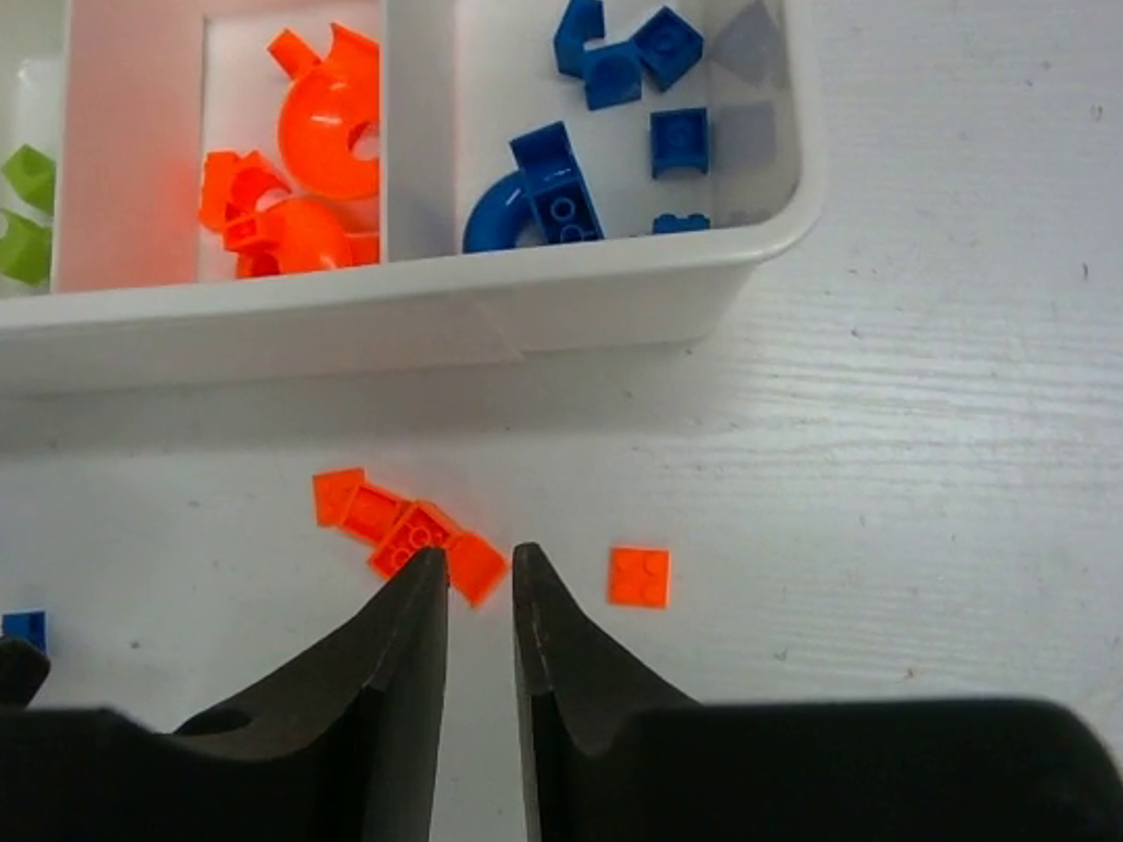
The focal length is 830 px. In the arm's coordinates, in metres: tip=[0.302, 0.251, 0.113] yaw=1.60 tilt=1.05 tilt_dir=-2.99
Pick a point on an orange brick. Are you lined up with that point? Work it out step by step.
Orange brick: pixel (640, 570)
Spot straight below the gripper: (560, 574)
Gap right in the image ≈ 0.023 m
Gap up in the image ≈ 0.001 m
Image right, in the arm's axes = (cos(yaw), sin(yaw)) = (cos(1.60), sin(1.60)) = (-0.029, 1.000)
Image up, in the arm's axes = (-sin(yaw), cos(yaw)) = (-1.000, -0.029)
Move = gap right * image right + gap up * image up = 0.023 * (-0.029, 1.000) + 0.001 * (-1.000, -0.029) = (-0.002, 0.023) m
Target = tip + move = (0.302, 0.251) + (-0.002, 0.023) = (0.300, 0.274) m
Distance to move = sqrt((-0.002)^2 + 0.023^2) = 0.023 m
Lined up (within 0.02 m)? 0.023 >= 0.02, so no
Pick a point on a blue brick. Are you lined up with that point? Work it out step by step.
Blue brick: pixel (667, 44)
Spot straight below the gripper: (560, 574)
Gap right in the image ≈ 0.037 m
Gap up in the image ≈ 0.148 m
Image right, in the arm's axes = (cos(yaw), sin(yaw)) = (cos(1.60), sin(1.60)) = (-0.029, 1.000)
Image up, in the arm's axes = (-sin(yaw), cos(yaw)) = (-1.000, -0.029)
Move = gap right * image right + gap up * image up = 0.037 * (-0.029, 1.000) + 0.148 * (-1.000, -0.029) = (-0.149, 0.033) m
Target = tip + move = (0.302, 0.251) + (-0.149, 0.033) = (0.153, 0.284) m
Distance to move = sqrt((-0.149)^2 + 0.033^2) = 0.153 m
Lined up (within 0.02 m)? 0.153 >= 0.02, so no
